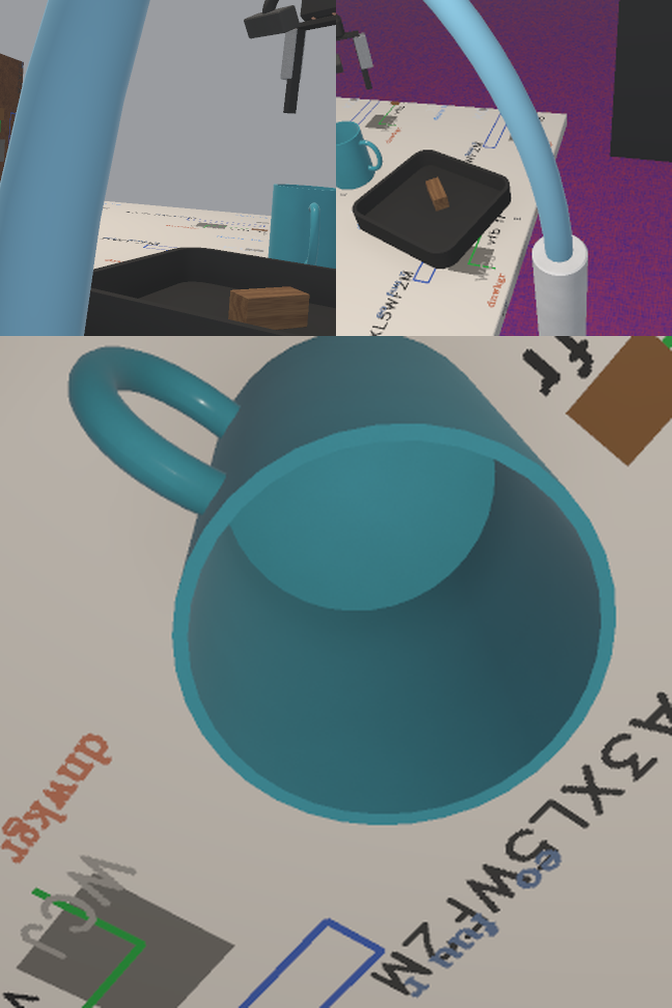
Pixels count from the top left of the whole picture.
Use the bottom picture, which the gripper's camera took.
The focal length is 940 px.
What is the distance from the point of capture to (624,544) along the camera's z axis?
11.66 inches

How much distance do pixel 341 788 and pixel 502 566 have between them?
0.087 meters

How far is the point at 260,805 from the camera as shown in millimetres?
337

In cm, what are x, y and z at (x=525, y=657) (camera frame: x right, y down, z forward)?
(4.5, -0.3, 22.5)

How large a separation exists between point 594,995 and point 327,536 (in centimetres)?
23.2

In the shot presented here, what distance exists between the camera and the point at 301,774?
0.209 metres

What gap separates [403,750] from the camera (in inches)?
8.86

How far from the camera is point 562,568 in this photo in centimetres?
21.0

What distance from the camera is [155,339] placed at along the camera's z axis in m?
0.261

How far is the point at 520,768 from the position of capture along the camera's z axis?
0.657ft

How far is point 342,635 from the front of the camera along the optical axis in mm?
281

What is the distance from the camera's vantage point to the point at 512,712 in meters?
0.216

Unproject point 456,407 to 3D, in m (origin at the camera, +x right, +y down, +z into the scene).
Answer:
(0.024, -0.052, 0.184)

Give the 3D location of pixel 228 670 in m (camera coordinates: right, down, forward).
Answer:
(-0.025, 0.000, 0.218)
